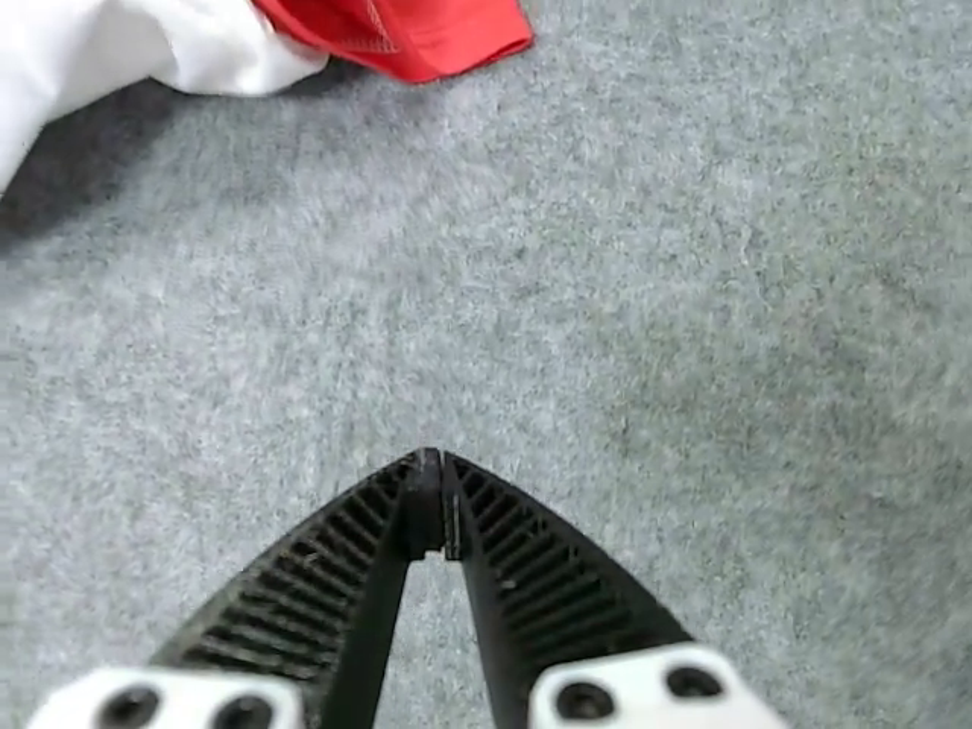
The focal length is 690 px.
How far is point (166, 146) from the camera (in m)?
0.255
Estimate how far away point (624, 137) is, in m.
0.234
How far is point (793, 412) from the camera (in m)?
0.216
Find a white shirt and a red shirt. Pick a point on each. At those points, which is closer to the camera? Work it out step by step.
White shirt: at (105, 46), depth ≈ 21.2 cm
Red shirt: at (403, 26), depth ≈ 23.3 cm
Comparison: 21.2 < 23.3
Closer to the camera: white shirt
